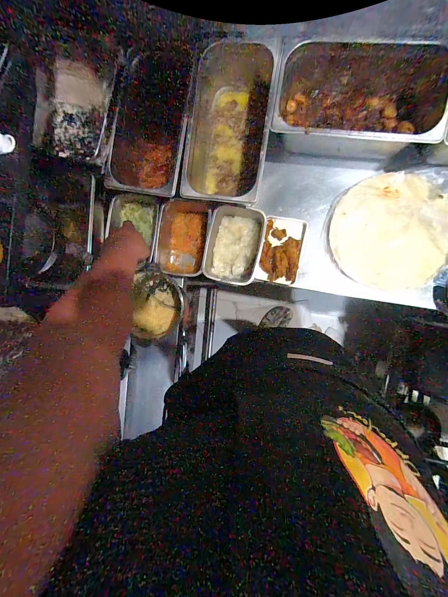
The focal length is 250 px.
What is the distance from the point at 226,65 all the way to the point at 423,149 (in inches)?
19.25

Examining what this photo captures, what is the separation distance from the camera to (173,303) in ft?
2.247

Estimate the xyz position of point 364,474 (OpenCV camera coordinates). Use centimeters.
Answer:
(11.3, 14.1, 20.1)

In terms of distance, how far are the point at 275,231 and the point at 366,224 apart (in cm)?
21.7

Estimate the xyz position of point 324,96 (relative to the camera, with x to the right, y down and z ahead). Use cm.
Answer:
(23.2, -46.7, 57.6)

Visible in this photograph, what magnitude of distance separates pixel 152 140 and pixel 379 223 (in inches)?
23.49

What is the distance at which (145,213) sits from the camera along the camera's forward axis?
67.6cm

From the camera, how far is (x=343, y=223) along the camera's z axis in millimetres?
609

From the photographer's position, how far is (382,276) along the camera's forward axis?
1.971 feet

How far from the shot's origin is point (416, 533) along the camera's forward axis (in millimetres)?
181

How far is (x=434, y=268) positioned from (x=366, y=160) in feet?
1.001

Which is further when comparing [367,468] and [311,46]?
[311,46]

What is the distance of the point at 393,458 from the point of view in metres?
0.249

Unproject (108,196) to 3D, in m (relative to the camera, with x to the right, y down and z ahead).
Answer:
(-0.285, -0.252, 0.618)

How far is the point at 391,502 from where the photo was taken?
196 millimetres

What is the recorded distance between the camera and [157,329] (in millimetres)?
664

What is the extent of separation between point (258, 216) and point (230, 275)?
162 mm

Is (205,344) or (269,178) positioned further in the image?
(205,344)

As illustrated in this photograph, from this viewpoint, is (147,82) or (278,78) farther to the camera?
(147,82)

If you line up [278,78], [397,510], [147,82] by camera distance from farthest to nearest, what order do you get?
[147,82]
[278,78]
[397,510]

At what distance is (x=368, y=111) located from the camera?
564mm

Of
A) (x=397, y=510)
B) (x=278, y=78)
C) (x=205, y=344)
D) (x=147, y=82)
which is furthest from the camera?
(x=205, y=344)

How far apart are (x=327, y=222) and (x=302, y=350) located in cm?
35.9
